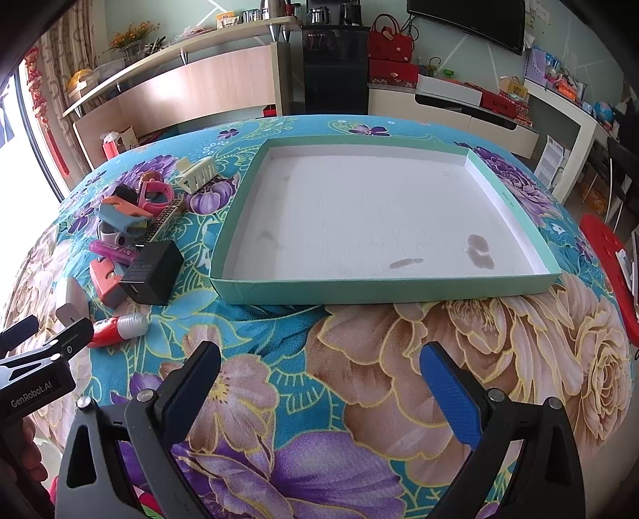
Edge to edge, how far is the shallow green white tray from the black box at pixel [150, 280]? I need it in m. 0.04 metres
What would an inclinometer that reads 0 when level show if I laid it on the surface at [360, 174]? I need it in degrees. 1°
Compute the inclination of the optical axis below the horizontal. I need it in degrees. 49°
